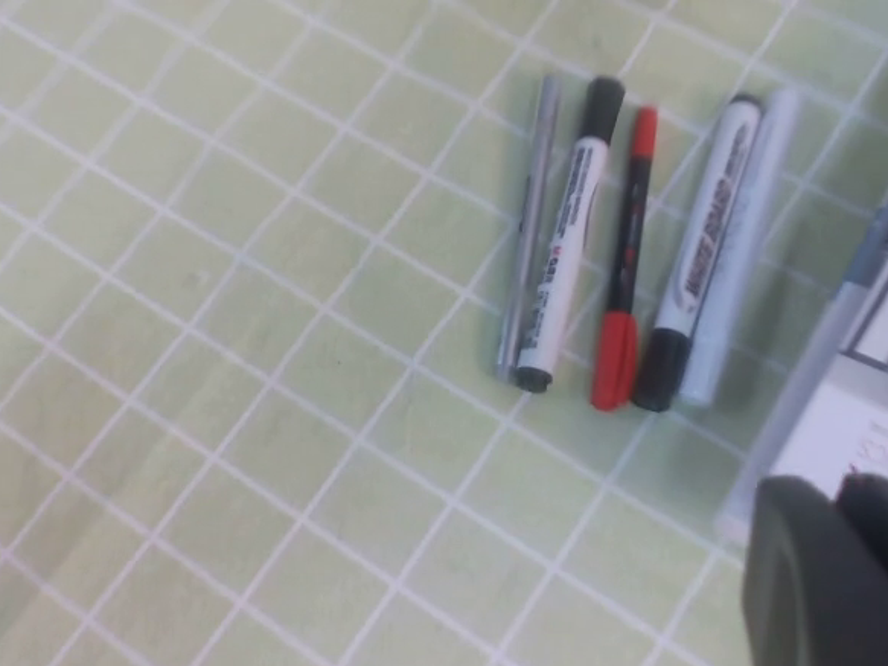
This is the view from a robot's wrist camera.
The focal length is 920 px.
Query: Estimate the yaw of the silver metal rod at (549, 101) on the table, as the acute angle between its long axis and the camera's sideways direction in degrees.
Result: 80
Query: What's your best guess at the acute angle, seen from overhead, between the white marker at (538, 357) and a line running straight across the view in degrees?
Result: 75
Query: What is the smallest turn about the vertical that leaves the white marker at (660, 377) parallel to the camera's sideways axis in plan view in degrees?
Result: 70
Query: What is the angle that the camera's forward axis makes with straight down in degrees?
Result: 23
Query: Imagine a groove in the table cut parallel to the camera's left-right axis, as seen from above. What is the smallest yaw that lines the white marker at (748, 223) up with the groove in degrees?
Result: 70
